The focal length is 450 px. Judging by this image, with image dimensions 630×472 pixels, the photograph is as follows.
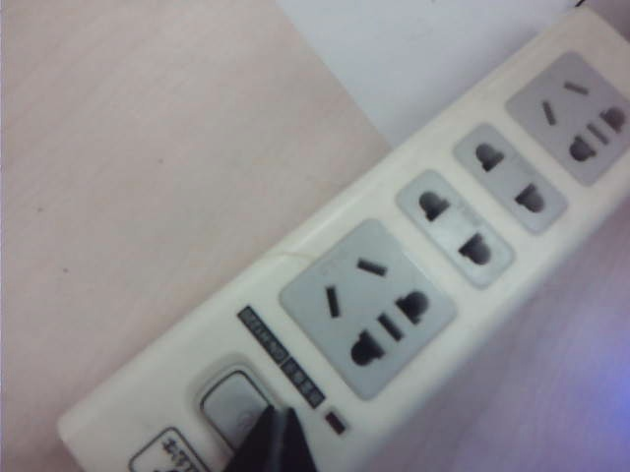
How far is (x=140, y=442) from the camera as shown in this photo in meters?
0.098

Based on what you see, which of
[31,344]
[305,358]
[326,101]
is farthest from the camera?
[326,101]

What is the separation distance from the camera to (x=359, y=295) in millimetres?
112

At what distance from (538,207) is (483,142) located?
0.079 ft

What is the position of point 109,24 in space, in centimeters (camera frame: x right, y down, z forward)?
(-7.8, -7.8, 16.3)

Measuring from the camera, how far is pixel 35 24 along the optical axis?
160 mm

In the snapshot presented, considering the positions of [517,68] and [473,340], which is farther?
[517,68]

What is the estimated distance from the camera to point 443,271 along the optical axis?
11.7cm

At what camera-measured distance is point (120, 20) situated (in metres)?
0.164

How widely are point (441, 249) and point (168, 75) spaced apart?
0.375 feet

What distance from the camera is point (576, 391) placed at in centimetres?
14.9

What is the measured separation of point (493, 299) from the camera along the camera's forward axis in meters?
0.117

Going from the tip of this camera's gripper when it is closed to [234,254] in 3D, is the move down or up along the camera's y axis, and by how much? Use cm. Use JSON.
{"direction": "up", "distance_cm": 3.2}

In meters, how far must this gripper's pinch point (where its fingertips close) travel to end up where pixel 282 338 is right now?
0.018

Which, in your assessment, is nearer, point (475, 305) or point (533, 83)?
point (475, 305)

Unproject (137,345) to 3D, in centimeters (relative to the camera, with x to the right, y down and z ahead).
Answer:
(-5.6, 3.3, 13.5)

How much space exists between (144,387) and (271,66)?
12.0 centimetres

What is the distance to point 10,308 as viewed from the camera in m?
0.135

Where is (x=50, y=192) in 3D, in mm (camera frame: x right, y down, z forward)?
(-88, -15, 145)

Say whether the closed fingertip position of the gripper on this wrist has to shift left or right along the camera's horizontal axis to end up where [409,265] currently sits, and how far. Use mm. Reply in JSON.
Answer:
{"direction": "right", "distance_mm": 32}

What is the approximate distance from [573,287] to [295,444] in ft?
0.395

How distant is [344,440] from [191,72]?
0.435 feet

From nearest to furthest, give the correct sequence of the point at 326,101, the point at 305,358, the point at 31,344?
the point at 305,358 < the point at 31,344 < the point at 326,101

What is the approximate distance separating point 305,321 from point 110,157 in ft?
0.301

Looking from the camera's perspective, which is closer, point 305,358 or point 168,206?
point 305,358

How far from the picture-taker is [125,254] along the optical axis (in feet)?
0.469

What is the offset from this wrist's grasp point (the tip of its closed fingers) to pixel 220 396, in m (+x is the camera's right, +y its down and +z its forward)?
(-0.014, -0.001, 0.007)
